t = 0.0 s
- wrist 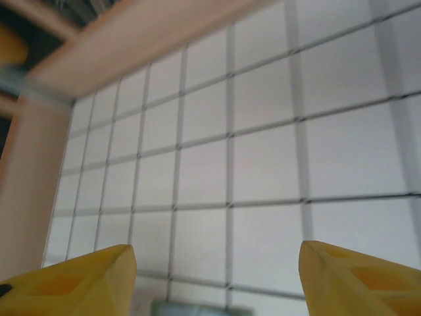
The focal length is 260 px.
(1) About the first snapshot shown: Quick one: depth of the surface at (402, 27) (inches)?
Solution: 10.9
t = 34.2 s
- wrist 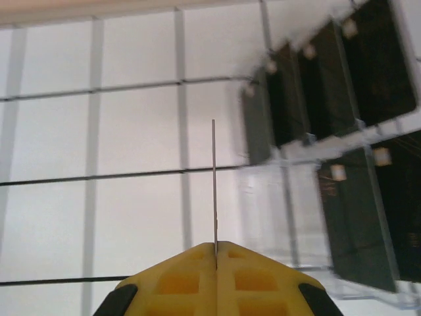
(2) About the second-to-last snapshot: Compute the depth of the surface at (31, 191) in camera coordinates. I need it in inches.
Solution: 25.7
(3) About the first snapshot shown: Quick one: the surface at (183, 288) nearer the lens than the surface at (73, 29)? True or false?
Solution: true
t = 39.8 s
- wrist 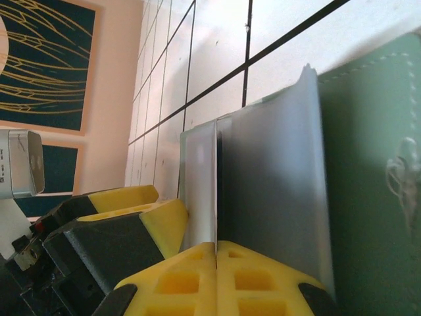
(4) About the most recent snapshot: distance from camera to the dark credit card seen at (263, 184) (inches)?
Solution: 4.1
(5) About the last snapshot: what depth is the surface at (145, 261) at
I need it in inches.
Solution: 5.4
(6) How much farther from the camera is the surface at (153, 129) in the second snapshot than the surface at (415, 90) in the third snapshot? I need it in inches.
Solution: 8.5
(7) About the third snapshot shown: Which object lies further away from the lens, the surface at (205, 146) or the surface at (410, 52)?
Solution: surface at (205, 146)
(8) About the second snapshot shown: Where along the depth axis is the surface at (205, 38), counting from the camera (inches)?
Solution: 11.7
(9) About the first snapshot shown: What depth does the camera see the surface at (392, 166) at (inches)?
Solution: 9.9
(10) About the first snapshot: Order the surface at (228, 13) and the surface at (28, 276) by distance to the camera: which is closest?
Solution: surface at (28, 276)
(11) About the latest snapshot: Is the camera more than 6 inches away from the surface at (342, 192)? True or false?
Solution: false
